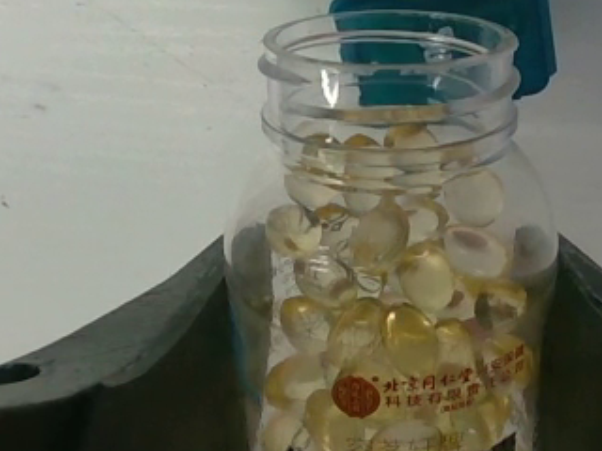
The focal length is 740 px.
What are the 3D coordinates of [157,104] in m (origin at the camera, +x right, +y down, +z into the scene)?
(-0.035, -0.030, 0.183)

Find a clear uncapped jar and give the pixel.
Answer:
(390, 320)

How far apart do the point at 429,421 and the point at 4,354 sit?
212 millimetres

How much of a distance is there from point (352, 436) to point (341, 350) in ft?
0.039

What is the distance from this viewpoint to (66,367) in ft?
0.272

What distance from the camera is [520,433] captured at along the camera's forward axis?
0.351 feet

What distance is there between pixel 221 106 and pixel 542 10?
8.4 centimetres

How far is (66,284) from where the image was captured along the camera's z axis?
0.240 metres

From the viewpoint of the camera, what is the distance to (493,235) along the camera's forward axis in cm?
9.7

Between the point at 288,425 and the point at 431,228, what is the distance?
3.4 cm

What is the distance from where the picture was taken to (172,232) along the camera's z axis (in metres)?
0.215

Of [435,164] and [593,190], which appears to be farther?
[593,190]

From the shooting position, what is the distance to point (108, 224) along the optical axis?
217mm

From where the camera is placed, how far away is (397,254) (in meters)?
0.097

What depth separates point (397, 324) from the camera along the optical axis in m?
0.096

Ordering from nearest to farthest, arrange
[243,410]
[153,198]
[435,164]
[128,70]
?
[435,164] < [243,410] < [128,70] < [153,198]

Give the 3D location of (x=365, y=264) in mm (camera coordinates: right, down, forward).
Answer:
(9, 5, 97)

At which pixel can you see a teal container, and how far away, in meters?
(535, 38), 0.127 meters
